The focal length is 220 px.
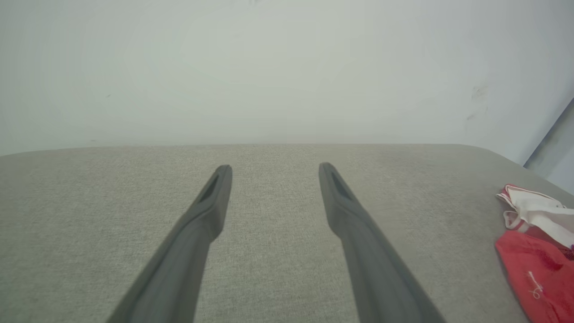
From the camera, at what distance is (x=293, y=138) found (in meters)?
0.613

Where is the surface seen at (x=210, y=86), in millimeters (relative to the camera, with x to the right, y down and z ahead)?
(-174, -157, 504)

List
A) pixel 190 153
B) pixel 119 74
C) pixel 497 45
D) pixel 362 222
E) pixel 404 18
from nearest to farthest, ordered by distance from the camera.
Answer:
pixel 362 222
pixel 190 153
pixel 119 74
pixel 404 18
pixel 497 45

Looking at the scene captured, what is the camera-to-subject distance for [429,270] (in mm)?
216

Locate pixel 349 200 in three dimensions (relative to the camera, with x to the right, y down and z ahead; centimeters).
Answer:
(2.3, 1.6, 8.0)

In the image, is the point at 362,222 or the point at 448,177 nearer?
the point at 362,222

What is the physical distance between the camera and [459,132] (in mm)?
749

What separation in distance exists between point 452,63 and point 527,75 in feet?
1.164

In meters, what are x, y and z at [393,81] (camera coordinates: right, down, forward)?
(0.292, -0.201, 0.597)

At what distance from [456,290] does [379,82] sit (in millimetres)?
513

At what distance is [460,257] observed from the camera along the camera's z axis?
232 mm

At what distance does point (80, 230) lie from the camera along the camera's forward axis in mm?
215

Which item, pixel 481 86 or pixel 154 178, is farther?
pixel 481 86

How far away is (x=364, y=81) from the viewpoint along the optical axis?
1.897 feet

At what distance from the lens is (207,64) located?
0.480m

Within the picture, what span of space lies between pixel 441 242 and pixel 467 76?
641mm

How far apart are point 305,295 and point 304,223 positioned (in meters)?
0.078

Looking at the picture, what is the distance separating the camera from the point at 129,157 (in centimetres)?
34.7

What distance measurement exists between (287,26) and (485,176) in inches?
19.45

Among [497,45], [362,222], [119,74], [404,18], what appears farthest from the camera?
[497,45]

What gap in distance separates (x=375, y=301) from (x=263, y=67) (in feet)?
1.698

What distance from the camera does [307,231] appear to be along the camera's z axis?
242mm
